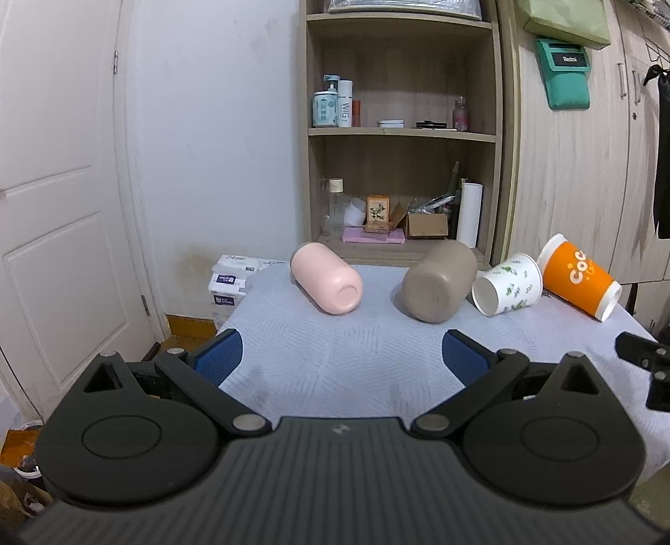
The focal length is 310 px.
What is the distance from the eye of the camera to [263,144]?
1.049m

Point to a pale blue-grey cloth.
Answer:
(335, 356)

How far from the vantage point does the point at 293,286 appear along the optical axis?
435 mm

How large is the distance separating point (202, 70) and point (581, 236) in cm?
136.9

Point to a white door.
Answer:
(55, 210)

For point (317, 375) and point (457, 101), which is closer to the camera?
point (317, 375)

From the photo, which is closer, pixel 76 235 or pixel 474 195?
pixel 474 195

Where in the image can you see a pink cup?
(327, 279)

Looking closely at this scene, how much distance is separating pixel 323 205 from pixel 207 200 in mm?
551

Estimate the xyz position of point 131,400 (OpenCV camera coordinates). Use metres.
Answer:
(-0.050, 0.034, 0.058)

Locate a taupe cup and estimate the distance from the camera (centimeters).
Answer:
[438, 283], 32.2 centimeters

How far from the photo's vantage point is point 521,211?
641mm

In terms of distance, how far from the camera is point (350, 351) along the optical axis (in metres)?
0.305

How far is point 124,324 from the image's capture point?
108.3 cm

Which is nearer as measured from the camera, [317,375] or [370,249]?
[317,375]

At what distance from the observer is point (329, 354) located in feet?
0.987

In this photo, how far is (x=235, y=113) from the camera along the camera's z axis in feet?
3.330

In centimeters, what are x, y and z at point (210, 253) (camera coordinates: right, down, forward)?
(-54.0, -2.3, 124.0)

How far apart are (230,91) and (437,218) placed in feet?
2.807

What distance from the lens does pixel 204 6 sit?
0.839 metres

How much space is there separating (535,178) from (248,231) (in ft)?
3.259

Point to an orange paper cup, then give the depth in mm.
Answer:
[580,277], 336 mm
